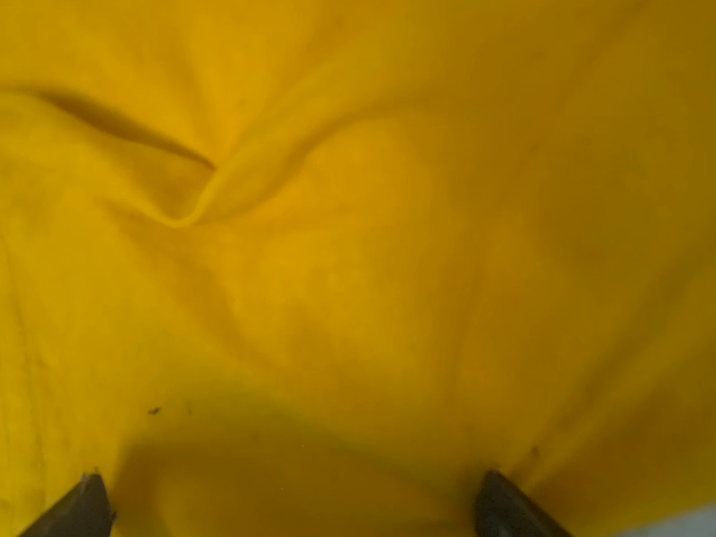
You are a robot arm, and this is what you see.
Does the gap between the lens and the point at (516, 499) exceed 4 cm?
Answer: Yes.
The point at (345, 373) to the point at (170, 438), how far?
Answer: Roughly 4.9 cm.
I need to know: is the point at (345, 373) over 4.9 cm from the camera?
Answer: Yes.
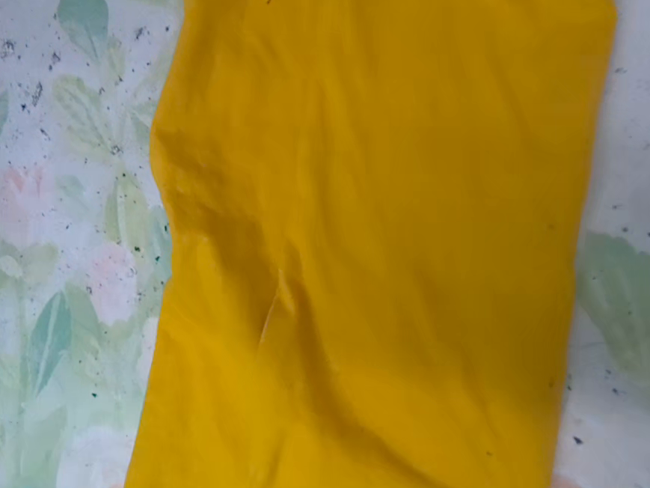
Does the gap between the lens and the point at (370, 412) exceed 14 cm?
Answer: Yes.
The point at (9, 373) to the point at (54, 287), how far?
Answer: Roughly 5.4 cm.
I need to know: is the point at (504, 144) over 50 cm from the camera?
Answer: No.
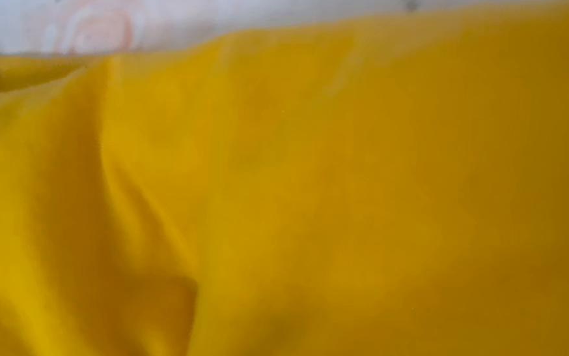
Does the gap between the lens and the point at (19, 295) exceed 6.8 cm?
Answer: Yes.
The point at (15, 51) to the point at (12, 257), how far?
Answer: Roughly 7.0 cm.
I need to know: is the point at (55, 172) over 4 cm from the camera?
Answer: Yes.
